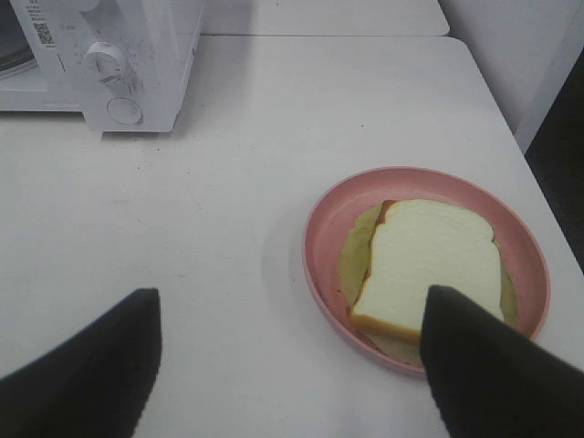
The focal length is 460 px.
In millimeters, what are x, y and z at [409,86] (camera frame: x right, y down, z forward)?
(158, -155, 616)

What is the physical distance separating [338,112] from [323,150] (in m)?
0.075

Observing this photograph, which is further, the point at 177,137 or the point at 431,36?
the point at 431,36

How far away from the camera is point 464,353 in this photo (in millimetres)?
97

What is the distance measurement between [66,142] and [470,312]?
534 millimetres

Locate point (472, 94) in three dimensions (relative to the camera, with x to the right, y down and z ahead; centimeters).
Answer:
(23.9, -14.1, 60.7)

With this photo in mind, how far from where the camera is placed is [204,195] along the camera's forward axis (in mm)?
480

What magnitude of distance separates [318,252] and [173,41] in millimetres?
295

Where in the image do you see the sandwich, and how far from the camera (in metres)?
(428,268), 0.364 metres

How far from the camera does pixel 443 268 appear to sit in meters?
0.364

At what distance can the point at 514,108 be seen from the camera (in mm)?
595

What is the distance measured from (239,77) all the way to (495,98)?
0.357 meters

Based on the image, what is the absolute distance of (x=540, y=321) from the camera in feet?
1.153

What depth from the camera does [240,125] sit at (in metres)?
0.557

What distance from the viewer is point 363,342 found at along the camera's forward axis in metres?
0.345

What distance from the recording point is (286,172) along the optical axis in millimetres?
504

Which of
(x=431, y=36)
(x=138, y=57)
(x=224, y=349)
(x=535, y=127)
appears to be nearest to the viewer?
(x=224, y=349)

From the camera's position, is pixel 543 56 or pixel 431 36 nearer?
pixel 543 56
